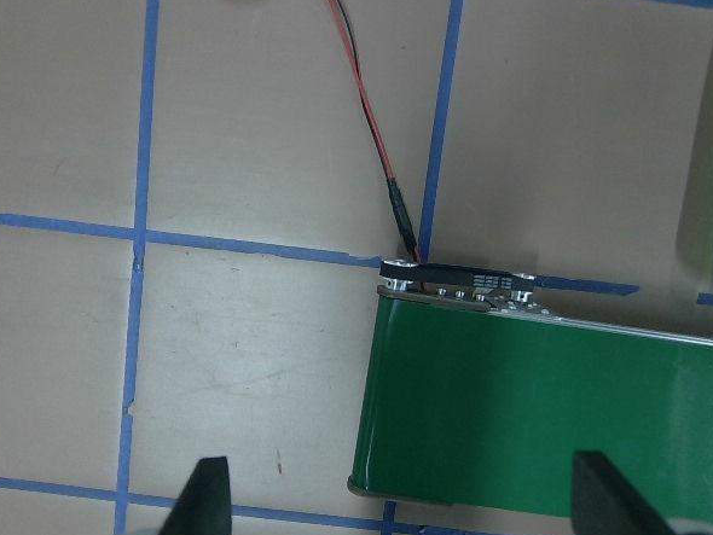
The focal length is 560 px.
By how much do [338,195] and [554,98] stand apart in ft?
0.628

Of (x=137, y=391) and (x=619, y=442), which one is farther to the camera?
(x=137, y=391)

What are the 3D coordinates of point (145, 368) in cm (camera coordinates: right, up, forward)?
(-18.3, -8.8, 48.6)

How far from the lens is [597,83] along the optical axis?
17.87 inches

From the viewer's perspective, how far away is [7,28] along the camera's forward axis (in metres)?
0.447

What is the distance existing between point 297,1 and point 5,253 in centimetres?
32.2

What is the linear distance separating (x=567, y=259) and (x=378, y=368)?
0.624 feet

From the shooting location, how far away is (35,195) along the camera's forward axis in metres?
0.466

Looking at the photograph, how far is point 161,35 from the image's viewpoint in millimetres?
448

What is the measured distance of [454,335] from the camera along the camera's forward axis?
0.409m

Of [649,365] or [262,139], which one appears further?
[262,139]

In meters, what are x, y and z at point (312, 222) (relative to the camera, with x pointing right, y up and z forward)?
(-0.037, 0.037, 0.469)

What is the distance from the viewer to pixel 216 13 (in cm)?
44.6

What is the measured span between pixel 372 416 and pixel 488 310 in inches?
4.56

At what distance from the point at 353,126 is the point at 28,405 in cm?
37.3

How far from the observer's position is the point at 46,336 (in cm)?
48.2

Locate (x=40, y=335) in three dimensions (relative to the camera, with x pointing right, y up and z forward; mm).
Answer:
(-273, -58, 482)

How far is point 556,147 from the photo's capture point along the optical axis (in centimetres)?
46.1

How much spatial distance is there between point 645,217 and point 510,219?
11.3 cm

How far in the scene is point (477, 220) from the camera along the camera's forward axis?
1.537 ft

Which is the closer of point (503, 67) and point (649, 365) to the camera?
point (649, 365)
